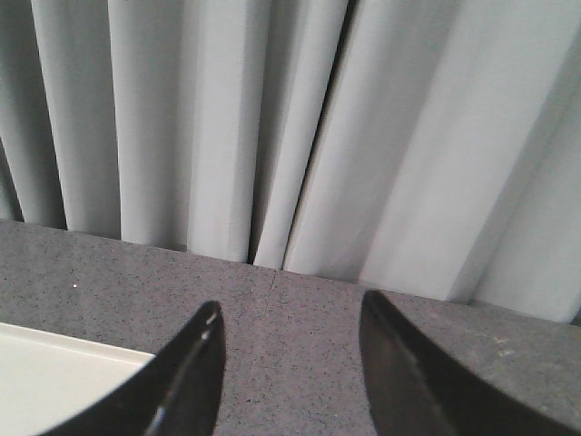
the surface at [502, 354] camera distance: 56.9 cm
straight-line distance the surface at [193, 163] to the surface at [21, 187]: 25.5 cm
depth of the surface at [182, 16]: 51.9 cm
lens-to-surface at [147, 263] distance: 62.3 cm
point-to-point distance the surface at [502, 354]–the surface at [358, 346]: 18.6 cm
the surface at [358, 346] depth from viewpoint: 54.9 cm
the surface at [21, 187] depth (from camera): 63.8 cm
